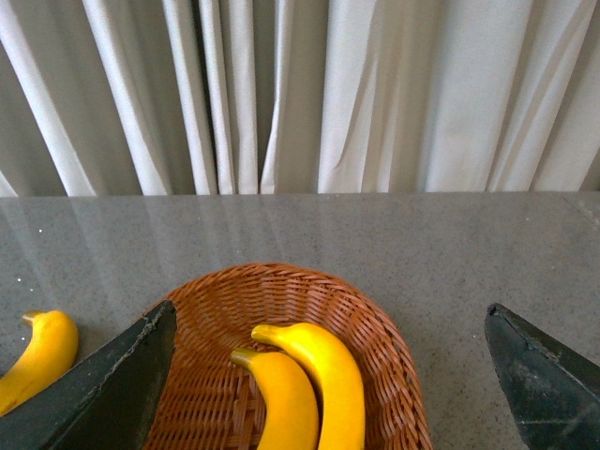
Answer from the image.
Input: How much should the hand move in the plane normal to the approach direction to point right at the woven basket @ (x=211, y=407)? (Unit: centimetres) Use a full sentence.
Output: Aligning the claw with the woven basket @ (x=211, y=407) in the gripper's own frame takes 8.2 centimetres to the left and 21.4 centimetres down.
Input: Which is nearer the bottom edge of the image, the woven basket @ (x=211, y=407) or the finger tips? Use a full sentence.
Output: The woven basket @ (x=211, y=407) is nearer the bottom of the image than the finger tips.
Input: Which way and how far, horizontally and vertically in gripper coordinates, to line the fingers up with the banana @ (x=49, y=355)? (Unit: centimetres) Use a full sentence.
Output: To center the banana @ (x=49, y=355) on the tool axis, the gripper moves 23.5 centimetres to the left and 19.6 centimetres down.
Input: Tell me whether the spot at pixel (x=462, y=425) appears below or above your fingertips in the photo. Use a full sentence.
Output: The spot at pixel (x=462, y=425) appears below the fingertips in the photo.
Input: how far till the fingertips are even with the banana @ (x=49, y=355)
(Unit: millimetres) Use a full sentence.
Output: To be level with the banana @ (x=49, y=355), the gripper must still advance 155 millimetres.
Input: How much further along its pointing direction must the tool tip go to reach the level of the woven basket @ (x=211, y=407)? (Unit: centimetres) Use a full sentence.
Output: Projected onto the approach axis, the distance from the fingertips to the woven basket @ (x=211, y=407) comes to 11.7 centimetres.
